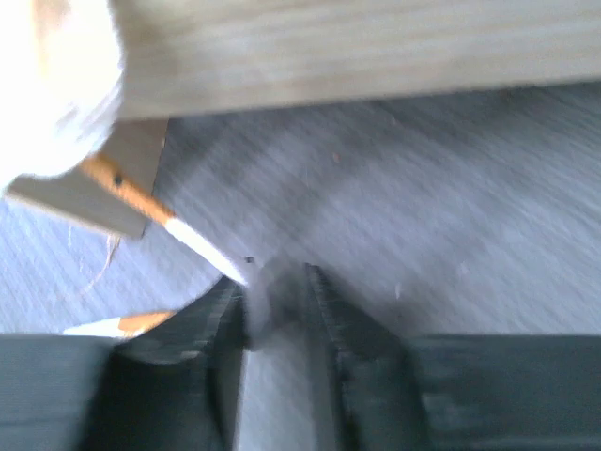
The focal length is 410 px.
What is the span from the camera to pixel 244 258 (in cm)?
16.6

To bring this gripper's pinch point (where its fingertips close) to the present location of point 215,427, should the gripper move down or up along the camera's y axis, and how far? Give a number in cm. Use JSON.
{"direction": "down", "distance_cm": 3.1}

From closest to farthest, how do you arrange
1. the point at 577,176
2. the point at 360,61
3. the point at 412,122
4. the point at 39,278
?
the point at 360,61 < the point at 577,176 < the point at 412,122 < the point at 39,278

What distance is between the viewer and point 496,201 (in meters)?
0.143

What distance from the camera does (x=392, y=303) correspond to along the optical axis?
144 millimetres

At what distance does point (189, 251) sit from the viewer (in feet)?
0.580

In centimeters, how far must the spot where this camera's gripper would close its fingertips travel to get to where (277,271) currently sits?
1.2

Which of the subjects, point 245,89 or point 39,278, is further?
point 39,278

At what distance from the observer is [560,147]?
0.141 meters

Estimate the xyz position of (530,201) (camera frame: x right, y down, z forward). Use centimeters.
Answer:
(7.7, -0.8, 13.9)

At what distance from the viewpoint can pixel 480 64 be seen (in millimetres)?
72

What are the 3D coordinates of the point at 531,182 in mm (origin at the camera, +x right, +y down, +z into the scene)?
(79, -15, 141)

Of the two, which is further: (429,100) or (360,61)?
(429,100)

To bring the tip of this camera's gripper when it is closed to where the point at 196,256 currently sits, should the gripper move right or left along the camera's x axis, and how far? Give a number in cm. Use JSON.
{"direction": "left", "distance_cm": 3.6}

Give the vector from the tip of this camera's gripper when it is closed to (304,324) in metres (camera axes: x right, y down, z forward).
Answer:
(0.011, 0.019, 0.001)

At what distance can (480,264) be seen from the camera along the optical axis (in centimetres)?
13.9

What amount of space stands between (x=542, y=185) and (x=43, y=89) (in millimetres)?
145

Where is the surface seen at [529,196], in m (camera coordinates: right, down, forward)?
(0.077, -0.010, 0.140)

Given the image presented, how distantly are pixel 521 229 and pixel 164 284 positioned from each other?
141 millimetres

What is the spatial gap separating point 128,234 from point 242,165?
6.1 centimetres

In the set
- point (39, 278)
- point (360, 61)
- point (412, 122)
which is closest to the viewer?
point (360, 61)

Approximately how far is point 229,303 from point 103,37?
0.071 metres

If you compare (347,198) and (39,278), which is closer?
(347,198)

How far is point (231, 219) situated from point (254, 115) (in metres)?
0.050

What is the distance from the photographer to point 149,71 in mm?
82

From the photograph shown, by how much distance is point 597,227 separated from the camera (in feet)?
0.430

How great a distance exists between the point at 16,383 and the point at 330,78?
0.228 ft
